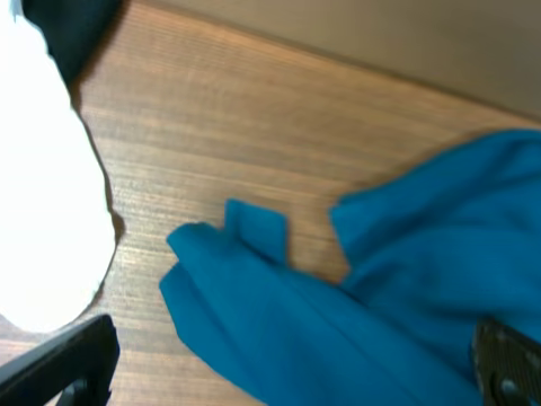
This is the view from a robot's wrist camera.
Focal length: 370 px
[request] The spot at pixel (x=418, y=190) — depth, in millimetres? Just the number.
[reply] 287
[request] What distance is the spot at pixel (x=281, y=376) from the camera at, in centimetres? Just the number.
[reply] 24.0
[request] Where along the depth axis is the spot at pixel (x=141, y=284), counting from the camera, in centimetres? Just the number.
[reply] 26.0
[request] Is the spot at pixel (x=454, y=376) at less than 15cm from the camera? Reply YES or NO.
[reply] NO.
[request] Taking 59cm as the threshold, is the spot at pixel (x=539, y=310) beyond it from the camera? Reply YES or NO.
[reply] NO.
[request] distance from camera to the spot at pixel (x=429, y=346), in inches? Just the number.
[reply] 10.0
